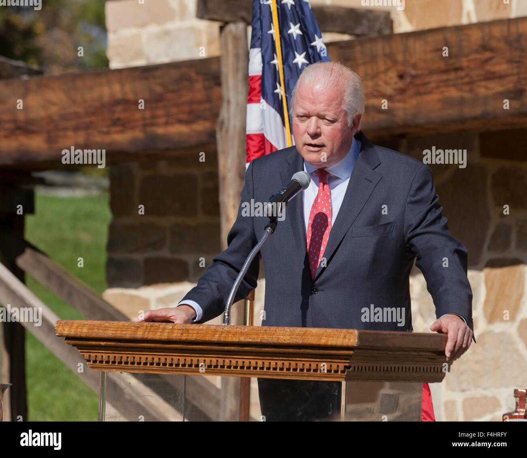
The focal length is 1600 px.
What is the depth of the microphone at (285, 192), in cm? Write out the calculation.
Opposite edges: (265, 215), (307, 173)
True size across the line of sight ≈ 16.8 cm
Apparent size = √((307 - 265)² + (215 - 173)²) = 59 px
Distance from the camera = focal length · true size / apparent size = 1600 · 16.8 / 59 = 455.6 cm
